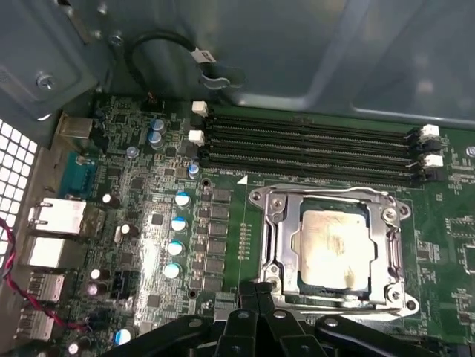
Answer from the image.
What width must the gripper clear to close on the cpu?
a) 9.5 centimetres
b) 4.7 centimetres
b
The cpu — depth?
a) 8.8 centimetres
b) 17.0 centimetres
b
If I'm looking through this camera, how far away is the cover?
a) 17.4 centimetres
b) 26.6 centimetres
a
